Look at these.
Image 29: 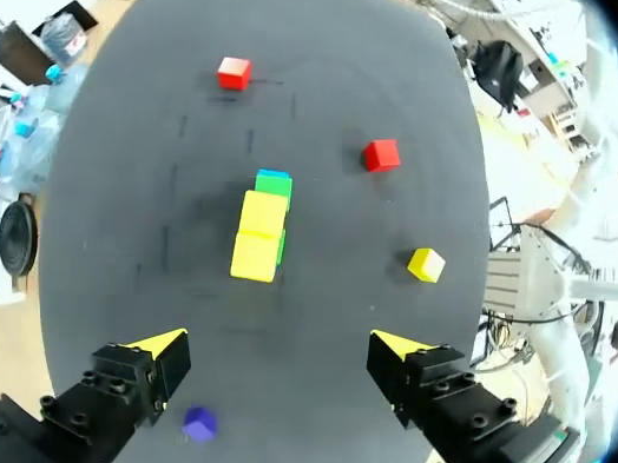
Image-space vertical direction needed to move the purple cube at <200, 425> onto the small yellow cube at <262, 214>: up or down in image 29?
up
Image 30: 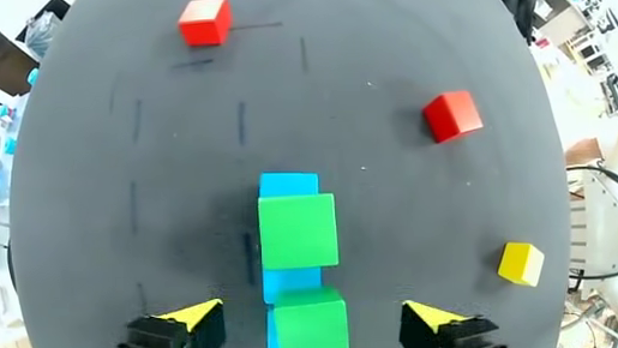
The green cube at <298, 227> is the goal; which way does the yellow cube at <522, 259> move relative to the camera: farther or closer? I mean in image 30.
closer
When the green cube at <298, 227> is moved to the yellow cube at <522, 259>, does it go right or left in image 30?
right
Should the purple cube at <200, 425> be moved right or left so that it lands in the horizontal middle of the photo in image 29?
right
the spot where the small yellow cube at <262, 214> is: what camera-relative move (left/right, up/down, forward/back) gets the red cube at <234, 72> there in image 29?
right by 4.0 cm, then down by 17.8 cm, then back by 6.0 cm
